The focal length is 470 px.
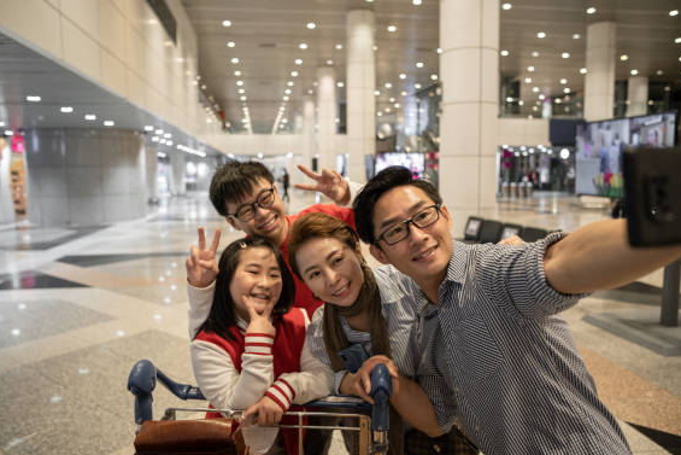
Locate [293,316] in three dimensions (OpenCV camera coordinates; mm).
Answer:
(-218, 414, 2166)

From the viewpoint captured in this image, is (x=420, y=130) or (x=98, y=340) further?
(x=420, y=130)

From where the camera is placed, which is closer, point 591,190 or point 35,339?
point 35,339

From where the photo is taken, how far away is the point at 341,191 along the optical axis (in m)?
3.23

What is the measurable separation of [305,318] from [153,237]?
13.0 meters

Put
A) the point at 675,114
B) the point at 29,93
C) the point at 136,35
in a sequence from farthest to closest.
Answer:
the point at 136,35 → the point at 29,93 → the point at 675,114

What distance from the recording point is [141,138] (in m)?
19.3

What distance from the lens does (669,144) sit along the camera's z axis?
7.72 metres

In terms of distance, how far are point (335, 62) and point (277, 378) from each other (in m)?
28.1

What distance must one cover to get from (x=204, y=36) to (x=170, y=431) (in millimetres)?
24715

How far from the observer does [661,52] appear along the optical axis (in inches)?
1027

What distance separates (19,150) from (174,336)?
23.2 meters

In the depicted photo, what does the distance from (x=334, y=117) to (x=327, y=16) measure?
30.4ft

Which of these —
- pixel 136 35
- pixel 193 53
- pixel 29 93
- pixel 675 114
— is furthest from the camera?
pixel 193 53

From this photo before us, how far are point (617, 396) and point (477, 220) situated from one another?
5.52 metres

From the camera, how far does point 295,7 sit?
18.8 m

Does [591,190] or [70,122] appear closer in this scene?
[591,190]

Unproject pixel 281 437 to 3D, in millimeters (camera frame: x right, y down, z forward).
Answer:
(-253, 896, 1995)

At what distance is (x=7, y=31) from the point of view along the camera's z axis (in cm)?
577

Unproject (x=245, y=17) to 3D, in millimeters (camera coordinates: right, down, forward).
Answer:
(-4086, -8993, 19979)

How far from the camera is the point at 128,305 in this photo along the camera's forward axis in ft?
21.9

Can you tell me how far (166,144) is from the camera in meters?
27.5

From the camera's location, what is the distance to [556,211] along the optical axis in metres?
20.4
